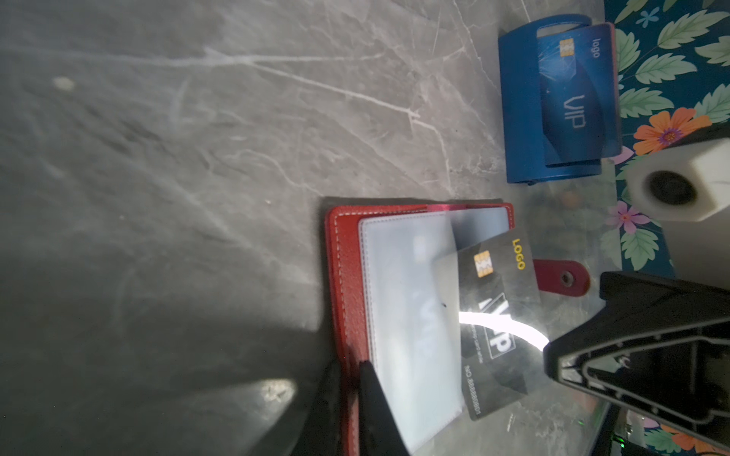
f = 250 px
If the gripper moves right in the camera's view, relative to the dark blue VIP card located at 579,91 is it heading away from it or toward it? Toward it
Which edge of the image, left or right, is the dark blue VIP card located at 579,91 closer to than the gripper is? Right
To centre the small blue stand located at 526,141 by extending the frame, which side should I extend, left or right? Right
